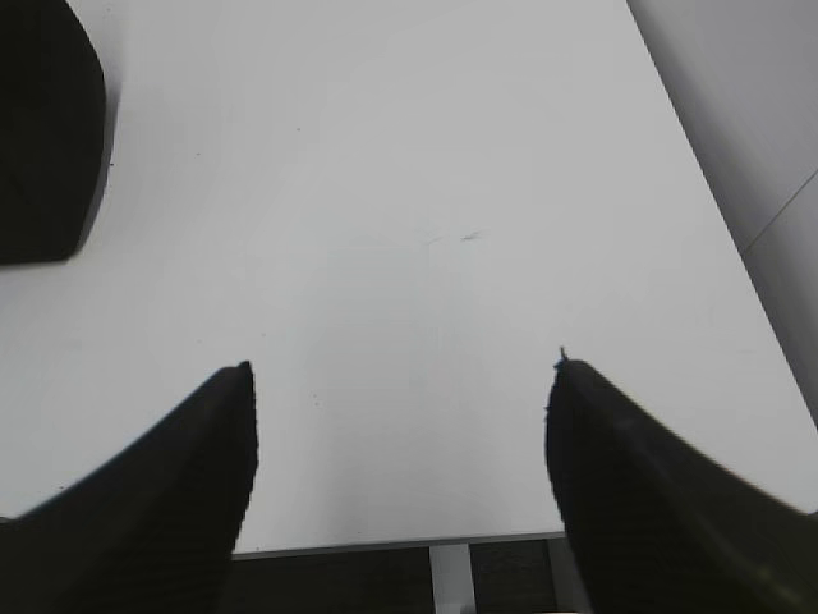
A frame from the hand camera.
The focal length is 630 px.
What direction, left or right, puts the gripper in line with the bag located at (x=45, y=142)? Format: JSON
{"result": "left"}
How much distance separates the camera from the bag located at (x=45, y=142) in centimeters? Round it. Format: JSON
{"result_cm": 34}
